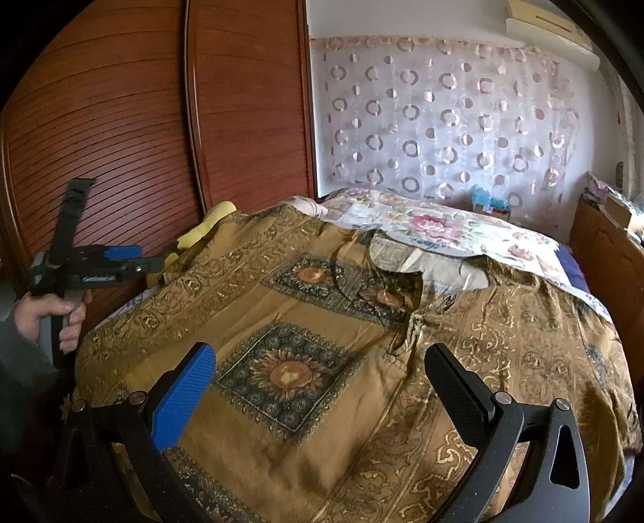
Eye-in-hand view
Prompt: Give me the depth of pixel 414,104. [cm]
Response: The camera is 153.7cm from pixel 414,104.

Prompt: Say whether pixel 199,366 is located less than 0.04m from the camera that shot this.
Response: No.

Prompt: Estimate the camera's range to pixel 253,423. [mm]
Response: It's about 160mm away.

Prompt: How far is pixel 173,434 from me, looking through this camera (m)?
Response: That's 0.061m.

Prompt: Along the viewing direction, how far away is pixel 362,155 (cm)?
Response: Maybe 201.4cm.

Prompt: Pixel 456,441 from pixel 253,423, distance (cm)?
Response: Straight line: 15.1cm.

